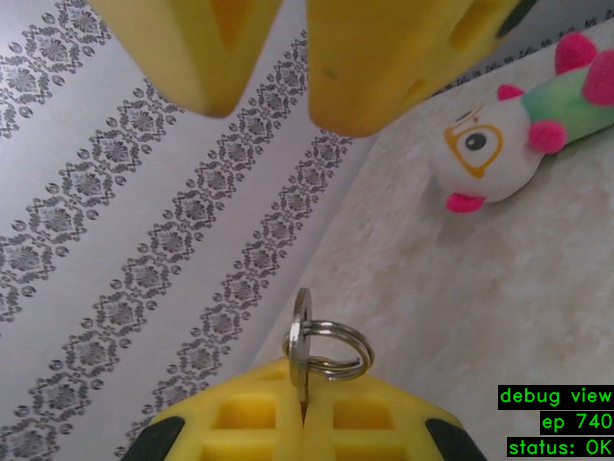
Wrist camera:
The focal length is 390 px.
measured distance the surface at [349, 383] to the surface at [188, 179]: 55 cm
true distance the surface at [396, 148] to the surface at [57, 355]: 60 cm
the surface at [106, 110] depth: 53 cm
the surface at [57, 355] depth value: 48 cm
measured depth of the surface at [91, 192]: 51 cm
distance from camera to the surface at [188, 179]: 58 cm
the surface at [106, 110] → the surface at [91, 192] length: 12 cm
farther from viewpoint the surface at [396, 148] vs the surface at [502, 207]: the surface at [396, 148]
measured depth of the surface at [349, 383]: 8 cm
